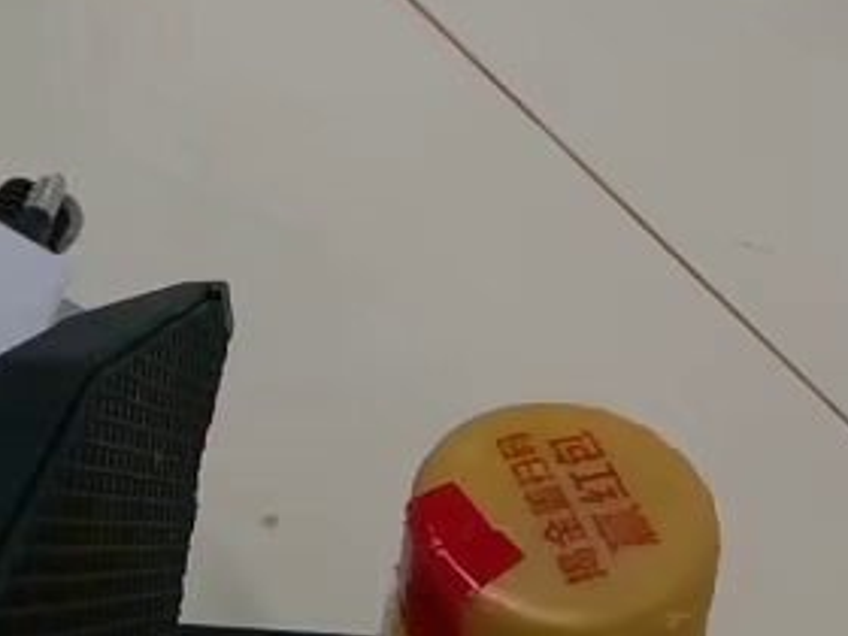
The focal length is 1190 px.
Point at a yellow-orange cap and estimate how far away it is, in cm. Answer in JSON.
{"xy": [558, 567], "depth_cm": 10.5}
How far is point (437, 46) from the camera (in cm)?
51.3
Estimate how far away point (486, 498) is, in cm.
11.1
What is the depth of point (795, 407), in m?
0.35
